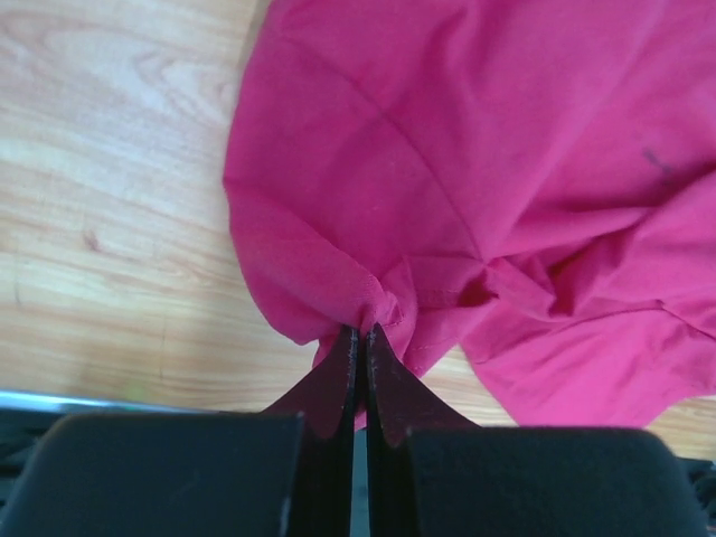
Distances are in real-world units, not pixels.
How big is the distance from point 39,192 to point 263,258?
0.316ft

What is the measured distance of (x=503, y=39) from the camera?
188 millimetres

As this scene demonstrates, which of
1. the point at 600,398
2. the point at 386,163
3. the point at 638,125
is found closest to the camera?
the point at 386,163

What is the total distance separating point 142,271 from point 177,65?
0.304 ft

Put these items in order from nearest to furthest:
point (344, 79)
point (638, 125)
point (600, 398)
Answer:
point (344, 79)
point (638, 125)
point (600, 398)

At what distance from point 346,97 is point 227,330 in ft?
0.428

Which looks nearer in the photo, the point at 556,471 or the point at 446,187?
the point at 556,471

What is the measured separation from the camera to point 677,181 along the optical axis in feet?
0.826

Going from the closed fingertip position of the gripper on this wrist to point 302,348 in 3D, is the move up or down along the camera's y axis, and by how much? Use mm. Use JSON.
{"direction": "down", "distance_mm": 23}

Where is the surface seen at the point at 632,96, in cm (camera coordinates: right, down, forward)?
(14.1, -9.2, 22.8)

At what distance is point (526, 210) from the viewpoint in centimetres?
24.1

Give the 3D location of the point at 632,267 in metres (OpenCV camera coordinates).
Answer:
(0.158, -0.002, 0.255)

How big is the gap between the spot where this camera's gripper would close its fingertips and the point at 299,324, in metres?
0.029

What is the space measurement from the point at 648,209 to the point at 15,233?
1.031 ft

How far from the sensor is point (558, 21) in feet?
0.613

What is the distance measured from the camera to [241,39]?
0.171 m

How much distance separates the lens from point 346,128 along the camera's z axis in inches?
7.77

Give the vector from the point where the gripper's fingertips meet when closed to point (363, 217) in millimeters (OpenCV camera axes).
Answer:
(0, -47, 66)

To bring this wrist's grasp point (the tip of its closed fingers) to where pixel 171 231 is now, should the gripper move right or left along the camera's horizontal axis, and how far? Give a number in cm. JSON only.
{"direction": "left", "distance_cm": 8.7}

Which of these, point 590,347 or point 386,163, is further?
point 590,347

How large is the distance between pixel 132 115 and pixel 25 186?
0.053m

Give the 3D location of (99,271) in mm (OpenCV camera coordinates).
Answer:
(-122, 0, 198)

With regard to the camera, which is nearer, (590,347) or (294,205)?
(294,205)

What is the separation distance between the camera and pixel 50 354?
0.689ft

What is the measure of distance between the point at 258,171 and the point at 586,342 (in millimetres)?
245

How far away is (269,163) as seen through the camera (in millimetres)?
195

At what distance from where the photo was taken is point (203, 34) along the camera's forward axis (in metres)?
0.167
